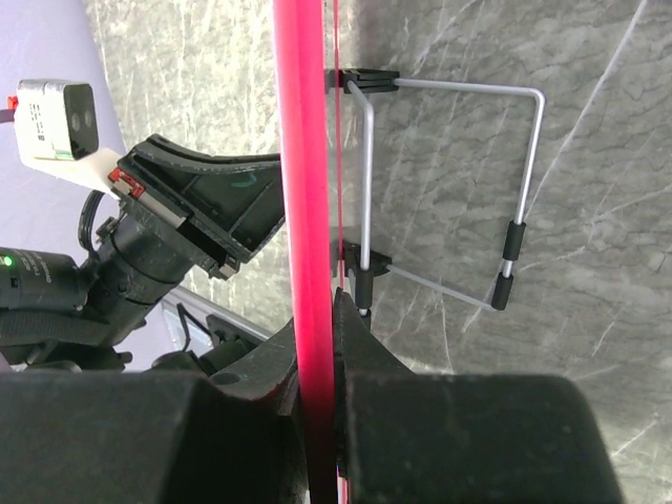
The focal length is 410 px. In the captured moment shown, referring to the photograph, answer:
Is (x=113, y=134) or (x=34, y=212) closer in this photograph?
(x=34, y=212)

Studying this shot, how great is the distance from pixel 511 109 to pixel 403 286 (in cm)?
16.9

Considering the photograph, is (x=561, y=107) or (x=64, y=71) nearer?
(x=561, y=107)

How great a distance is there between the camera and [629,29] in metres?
0.201

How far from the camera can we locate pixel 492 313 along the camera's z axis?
1.020 feet

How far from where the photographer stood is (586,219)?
244 millimetres

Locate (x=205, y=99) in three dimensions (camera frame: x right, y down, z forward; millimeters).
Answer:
(-159, -172, 469)

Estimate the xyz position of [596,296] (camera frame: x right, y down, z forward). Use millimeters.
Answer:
(157, 29, 255)

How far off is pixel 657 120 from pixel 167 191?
27.3 centimetres

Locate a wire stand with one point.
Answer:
(528, 164)

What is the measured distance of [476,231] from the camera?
29.6 centimetres

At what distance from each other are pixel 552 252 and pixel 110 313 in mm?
298

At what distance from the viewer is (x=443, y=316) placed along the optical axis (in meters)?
0.344

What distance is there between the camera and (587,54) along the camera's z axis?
0.215 meters

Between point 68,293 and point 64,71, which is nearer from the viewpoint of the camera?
point 68,293

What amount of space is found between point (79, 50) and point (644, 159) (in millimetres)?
746

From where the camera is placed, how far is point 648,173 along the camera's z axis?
0.708 feet

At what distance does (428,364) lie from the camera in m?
0.376
